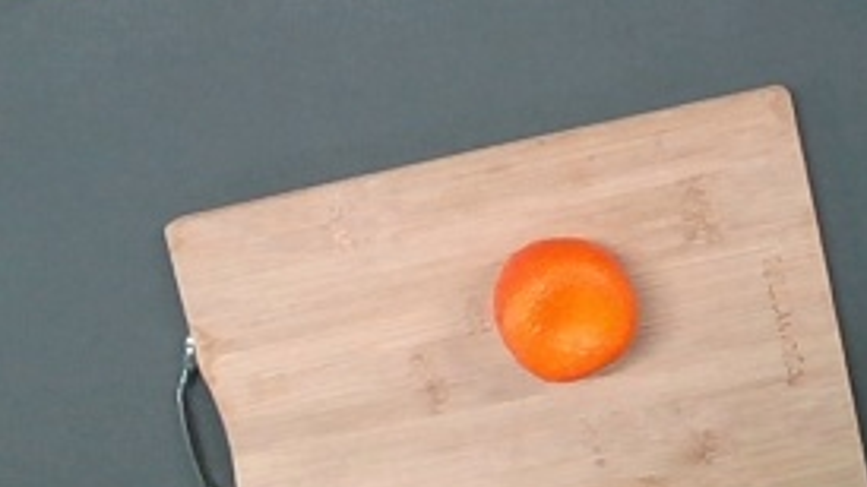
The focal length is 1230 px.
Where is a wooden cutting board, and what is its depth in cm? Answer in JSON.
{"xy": [441, 456], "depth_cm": 64.7}
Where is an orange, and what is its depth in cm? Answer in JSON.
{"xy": [564, 308], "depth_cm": 58.0}
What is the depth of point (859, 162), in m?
0.63
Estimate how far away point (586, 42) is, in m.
0.63
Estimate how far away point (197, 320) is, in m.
0.65
